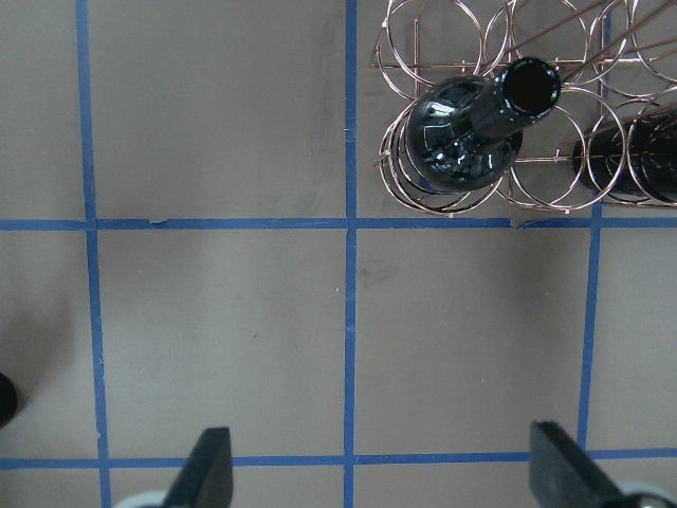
pixel (264, 183) depth value (centimetres) ... 45.8
deeper of pixel (78, 349) and pixel (565, 488) ... pixel (78, 349)
pixel (312, 47) range from camera (centimetres) ... 44.4
pixel (143, 400) depth from viewpoint (centimetres) ... 47.9
distance from pixel (565, 488) to pixel (369, 169) (centimetres) ... 36.5
pixel (512, 400) camera depth (centimetres) ... 49.0
